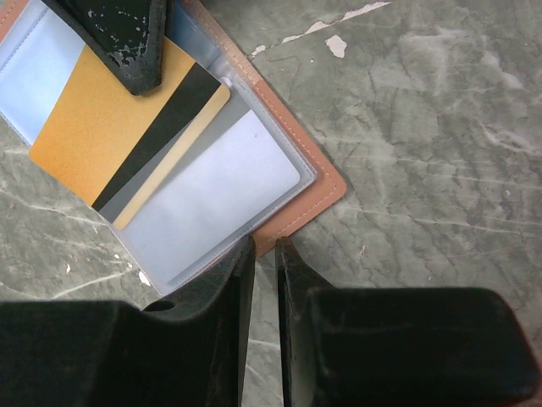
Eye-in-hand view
Seen from the camera, which is farther off, the surface at <274, 369> or the surface at <232, 199>?
=> The surface at <274, 369>.
What's the range from the camera to the surface at <419, 248> (cm)?
=> 14.1cm.
If you measured straight from the surface at <232, 199> to the surface at <435, 31> with a ruler, what would you get (cm)?
=> 10.3cm.
What is the distance between the camera and the surface at <381, 26> (cm)?
=> 12.5cm.
So how far is the surface at <433, 63> from the surface at <419, 248> (cm)?
=> 7.4cm.
Estimate the camera's range to the surface at <433, 63>. Measure in cm.
=> 12.5cm.
